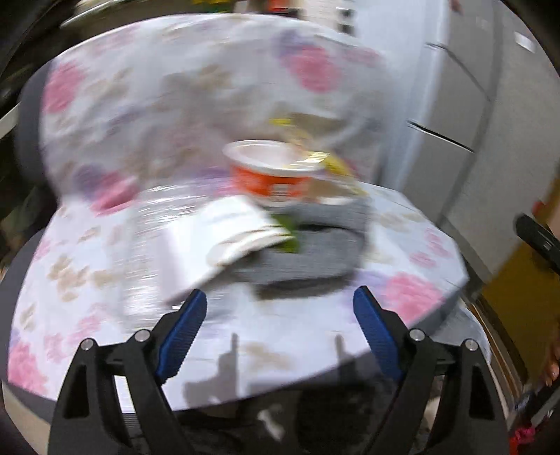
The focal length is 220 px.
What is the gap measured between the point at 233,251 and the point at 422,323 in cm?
22.9

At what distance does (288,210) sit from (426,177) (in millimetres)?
593

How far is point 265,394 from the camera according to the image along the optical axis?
0.470 ft

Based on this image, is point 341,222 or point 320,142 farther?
point 320,142

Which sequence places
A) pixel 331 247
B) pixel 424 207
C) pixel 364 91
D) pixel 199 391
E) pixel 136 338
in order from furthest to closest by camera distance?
pixel 424 207 → pixel 364 91 → pixel 331 247 → pixel 199 391 → pixel 136 338

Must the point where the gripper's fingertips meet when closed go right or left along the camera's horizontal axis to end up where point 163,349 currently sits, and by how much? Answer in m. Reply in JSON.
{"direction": "left", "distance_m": 0.042}

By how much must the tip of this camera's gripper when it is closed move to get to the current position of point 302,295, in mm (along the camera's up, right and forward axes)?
(-25, 24, 83)

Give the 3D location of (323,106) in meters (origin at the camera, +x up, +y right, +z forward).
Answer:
(0.253, 0.086, 0.362)

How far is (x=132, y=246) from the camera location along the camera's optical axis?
23.4cm

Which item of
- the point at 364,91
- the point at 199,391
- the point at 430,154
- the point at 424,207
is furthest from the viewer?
the point at 424,207

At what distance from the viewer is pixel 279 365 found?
161 mm

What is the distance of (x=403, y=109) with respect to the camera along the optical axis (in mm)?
470

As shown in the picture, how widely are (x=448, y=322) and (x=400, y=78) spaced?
24.93 inches

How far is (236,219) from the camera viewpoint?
0.23 metres

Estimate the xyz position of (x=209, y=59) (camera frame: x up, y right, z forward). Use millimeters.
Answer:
(285, -112, 246)

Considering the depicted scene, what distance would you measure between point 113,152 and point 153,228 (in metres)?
0.17

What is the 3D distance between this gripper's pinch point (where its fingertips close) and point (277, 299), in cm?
8.0

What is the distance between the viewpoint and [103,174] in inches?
10.99

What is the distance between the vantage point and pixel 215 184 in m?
0.37

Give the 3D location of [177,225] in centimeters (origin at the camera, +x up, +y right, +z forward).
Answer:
(1.4, -13.1, 25.6)

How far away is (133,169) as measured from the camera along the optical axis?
0.30 metres

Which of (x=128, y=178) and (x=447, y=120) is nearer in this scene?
(x=128, y=178)

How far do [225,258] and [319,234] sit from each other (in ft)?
0.34

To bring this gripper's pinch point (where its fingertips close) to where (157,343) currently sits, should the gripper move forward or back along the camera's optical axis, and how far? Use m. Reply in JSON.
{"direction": "back", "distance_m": 0.065}

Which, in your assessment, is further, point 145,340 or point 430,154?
point 430,154

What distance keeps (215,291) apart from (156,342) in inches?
5.34

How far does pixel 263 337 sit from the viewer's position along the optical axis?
176mm
